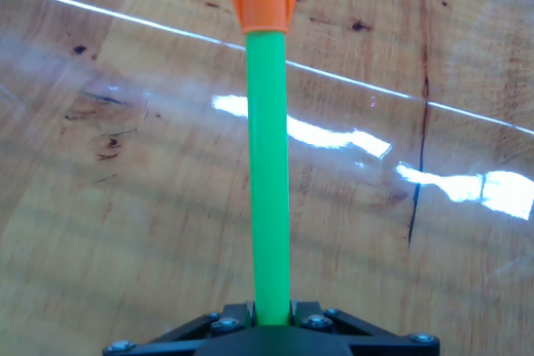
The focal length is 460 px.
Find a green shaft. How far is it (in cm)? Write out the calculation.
Location: (267, 44)
Edge pixels: (251, 179), (287, 177)
Size in pixels = √((287 - 251)² + (179 - 177)²) = 36 px
True size ≈ 1.1 cm
Depth = focal length · true size / size in pixels = 460 · 1.1 / 36 = 14.1 cm
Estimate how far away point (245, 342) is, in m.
0.114
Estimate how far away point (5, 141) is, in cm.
34.0
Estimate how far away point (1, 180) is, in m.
0.329
